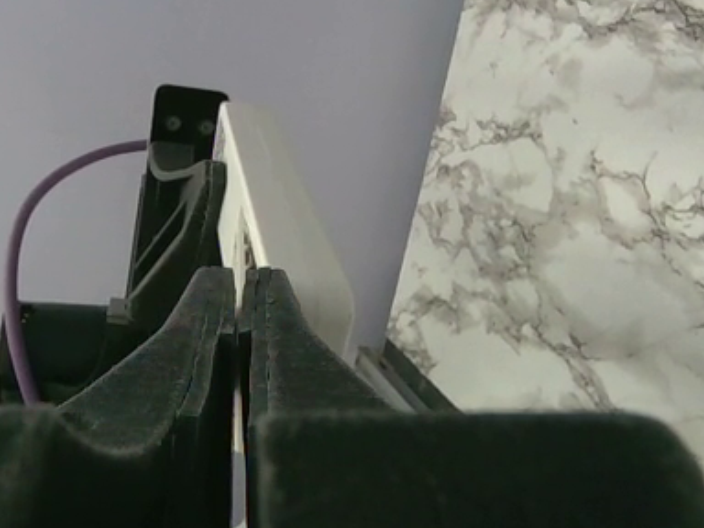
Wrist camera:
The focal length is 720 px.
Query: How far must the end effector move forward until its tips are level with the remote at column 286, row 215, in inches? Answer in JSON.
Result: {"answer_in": 1.5}
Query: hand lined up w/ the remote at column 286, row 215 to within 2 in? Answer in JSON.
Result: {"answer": true}
